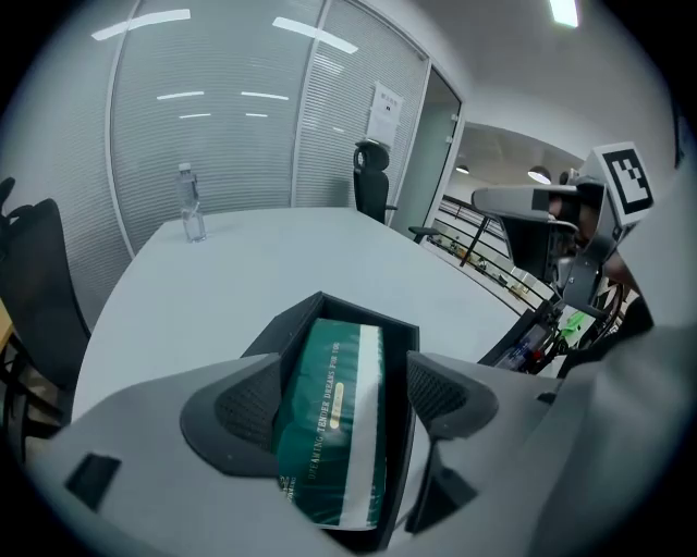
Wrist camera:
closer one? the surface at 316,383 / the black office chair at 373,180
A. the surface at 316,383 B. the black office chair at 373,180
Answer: A
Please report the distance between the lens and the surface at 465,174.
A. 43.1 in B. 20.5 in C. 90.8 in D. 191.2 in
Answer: C
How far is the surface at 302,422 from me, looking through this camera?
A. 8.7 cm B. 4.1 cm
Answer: A
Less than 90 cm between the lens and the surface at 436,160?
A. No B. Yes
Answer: A
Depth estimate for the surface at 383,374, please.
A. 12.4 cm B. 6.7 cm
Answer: A
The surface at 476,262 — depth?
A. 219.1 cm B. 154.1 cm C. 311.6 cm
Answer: A
